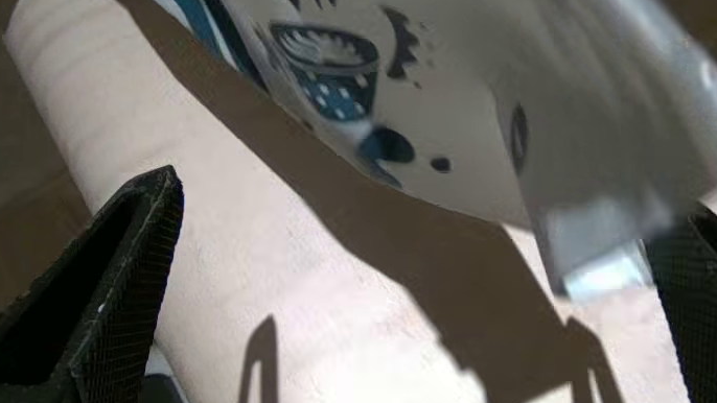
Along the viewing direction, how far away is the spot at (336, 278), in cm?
Its depth is about 21.4 cm.
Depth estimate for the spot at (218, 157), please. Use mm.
234 mm from the camera.
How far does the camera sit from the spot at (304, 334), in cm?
I'd say 20.8 cm.
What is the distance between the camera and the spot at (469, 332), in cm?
Looks like 20.4 cm.
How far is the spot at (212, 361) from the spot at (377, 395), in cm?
Just about 5.4 cm.
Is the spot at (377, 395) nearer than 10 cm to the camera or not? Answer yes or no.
no
